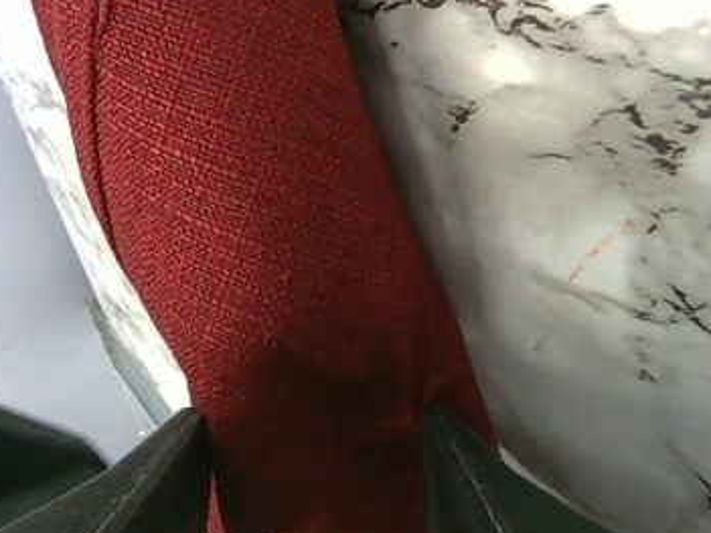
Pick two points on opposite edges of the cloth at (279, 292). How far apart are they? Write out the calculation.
True span ≈ 4.5 cm
Endpoints: (163, 333), (417, 245)
Apparent span = sqrt((417 - 163)^2 + (333 - 245)^2) = 269 px
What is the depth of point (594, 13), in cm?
8.5
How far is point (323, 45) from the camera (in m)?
0.119
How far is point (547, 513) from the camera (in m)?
0.093
